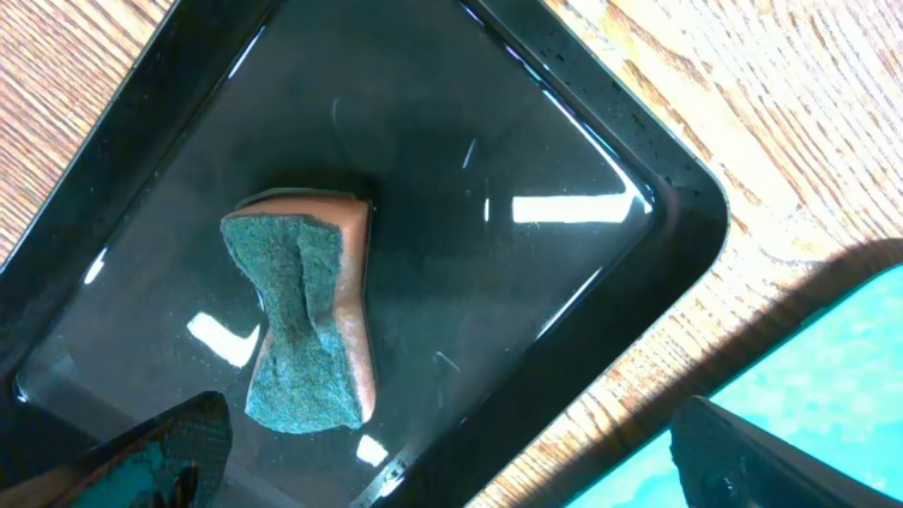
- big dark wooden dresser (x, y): no big dark wooden dresser visible
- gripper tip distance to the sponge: 97 millimetres
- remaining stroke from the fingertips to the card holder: card holder not found
